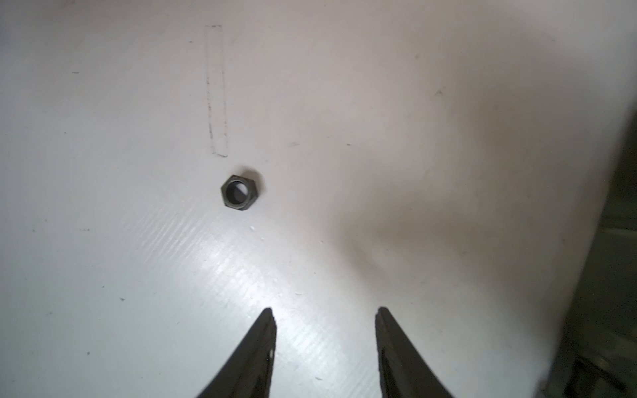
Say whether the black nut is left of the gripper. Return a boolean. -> True
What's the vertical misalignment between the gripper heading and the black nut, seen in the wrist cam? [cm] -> Nudge it 1.7 cm up.
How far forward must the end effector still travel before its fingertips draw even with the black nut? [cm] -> About 7.9 cm along the axis.
